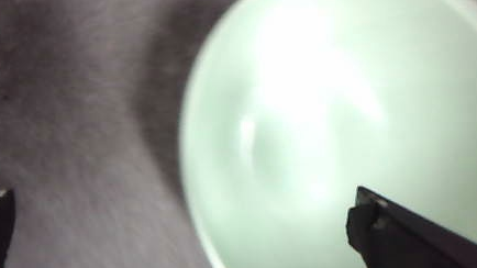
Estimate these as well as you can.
Measure the sideways offset of the green bowl at <353, 149> from the jaws. (in centimetres) Format: JSON Use signs: + is right.

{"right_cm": 7.2}

How much does the wrist need to advance for the fingertips to be even with the green bowl at <353, 149> in centimetres? Format: JSON

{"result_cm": 7.8}

